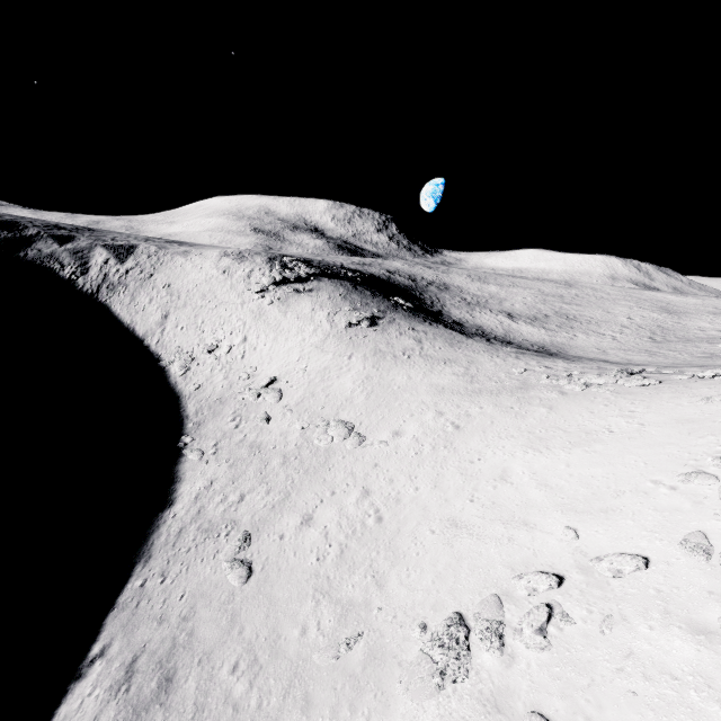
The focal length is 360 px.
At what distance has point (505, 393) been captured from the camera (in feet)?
80.9

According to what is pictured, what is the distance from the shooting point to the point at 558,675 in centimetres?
833

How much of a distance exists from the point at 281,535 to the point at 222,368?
2237cm

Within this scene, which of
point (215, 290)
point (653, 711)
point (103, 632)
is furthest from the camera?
point (215, 290)

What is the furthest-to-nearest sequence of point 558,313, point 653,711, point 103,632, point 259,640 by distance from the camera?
1. point 558,313
2. point 103,632
3. point 259,640
4. point 653,711

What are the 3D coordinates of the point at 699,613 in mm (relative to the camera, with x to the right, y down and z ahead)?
(7711, 5760, 8211)

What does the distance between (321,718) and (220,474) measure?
54.1 ft

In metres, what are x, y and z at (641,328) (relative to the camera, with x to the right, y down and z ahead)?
(41.57, -4.75, 53.31)

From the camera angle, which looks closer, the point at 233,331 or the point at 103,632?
the point at 103,632

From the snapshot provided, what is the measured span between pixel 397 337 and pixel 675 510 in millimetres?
29277

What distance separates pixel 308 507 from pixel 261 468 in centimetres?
588

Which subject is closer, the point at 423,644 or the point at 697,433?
the point at 423,644

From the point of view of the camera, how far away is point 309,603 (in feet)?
43.6

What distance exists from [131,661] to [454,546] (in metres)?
11.8

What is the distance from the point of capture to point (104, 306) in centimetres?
4066

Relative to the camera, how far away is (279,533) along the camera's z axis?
57.9ft

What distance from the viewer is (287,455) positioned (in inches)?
958

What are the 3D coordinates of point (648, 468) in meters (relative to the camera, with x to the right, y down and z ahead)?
(10.64, 3.98, 13.33)

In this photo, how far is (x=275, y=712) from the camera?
985cm

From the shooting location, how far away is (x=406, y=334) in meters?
40.0

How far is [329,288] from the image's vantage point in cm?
4722

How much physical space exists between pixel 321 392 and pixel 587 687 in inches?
998
